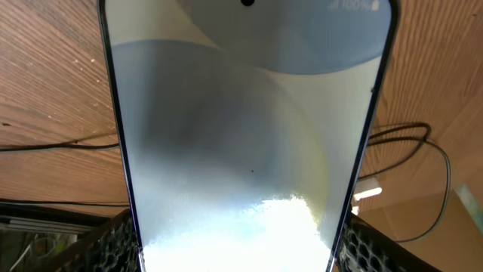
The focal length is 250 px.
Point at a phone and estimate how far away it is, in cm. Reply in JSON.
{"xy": [247, 76], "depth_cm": 6.3}
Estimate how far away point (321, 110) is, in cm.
6.8
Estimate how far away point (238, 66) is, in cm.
6.2
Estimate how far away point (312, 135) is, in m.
0.071
